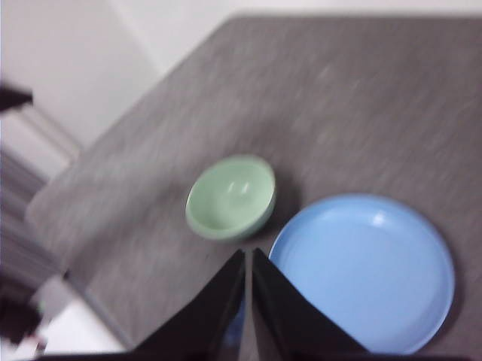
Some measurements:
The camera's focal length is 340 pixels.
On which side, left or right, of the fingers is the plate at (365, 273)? Right
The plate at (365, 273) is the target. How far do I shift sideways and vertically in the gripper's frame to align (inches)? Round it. Right: 5 inches and down: 7 inches
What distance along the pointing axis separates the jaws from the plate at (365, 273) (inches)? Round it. 9 inches
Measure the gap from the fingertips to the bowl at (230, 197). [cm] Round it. 42 centimeters
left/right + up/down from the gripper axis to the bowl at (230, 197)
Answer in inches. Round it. Left: 1 inch and down: 6 inches
